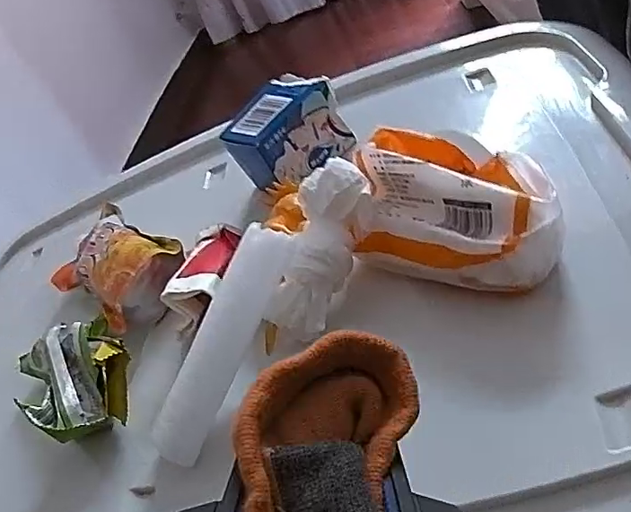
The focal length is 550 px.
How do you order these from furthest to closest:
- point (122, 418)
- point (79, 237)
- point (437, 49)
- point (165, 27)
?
point (165, 27) → point (79, 237) → point (437, 49) → point (122, 418)

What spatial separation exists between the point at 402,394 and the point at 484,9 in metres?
1.557

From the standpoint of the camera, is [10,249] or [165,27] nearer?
[10,249]

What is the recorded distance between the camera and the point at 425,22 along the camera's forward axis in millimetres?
1497

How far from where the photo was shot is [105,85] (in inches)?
54.08

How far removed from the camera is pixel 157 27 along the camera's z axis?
177.2cm

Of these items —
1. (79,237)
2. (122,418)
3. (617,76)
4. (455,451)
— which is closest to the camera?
(455,451)

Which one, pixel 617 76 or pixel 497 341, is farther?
pixel 617 76

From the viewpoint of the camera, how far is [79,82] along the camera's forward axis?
4.139 feet

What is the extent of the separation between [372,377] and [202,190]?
354mm

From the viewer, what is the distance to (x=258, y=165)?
366mm

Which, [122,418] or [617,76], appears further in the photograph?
[617,76]

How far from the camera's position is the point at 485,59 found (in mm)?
414

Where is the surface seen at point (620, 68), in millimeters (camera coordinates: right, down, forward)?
(208, -136, 325)

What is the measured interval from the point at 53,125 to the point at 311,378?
47.66 inches

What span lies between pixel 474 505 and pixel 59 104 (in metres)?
1.265

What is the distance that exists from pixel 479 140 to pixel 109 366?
0.860ft

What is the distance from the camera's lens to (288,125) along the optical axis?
35.8cm

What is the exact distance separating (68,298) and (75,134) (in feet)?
2.994

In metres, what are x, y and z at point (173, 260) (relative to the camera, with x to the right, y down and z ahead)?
(-0.091, 0.002, 0.349)

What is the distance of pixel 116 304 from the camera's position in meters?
0.339

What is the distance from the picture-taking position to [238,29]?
2053 mm

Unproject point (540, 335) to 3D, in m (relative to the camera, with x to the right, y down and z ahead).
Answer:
(0.097, 0.033, 0.223)
